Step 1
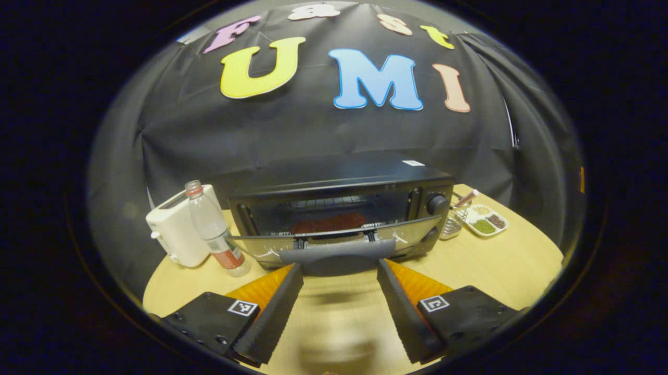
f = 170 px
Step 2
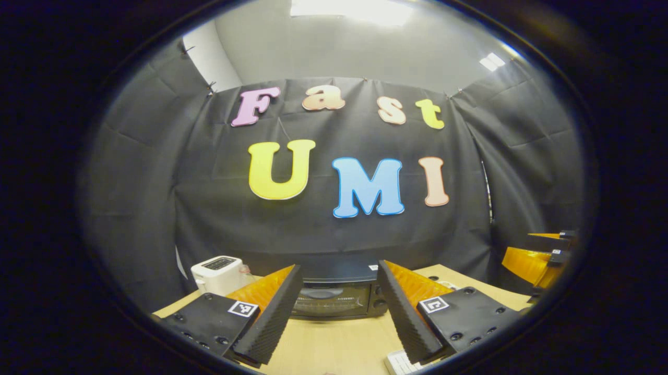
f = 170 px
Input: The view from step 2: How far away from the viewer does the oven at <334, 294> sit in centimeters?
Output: about 34.6 centimeters
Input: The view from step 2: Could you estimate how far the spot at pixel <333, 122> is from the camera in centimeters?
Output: about 84.3 centimeters
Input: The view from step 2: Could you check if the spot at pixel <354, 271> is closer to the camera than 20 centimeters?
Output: no
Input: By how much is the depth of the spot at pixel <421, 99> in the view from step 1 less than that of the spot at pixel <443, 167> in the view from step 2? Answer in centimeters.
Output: 34.6 centimeters
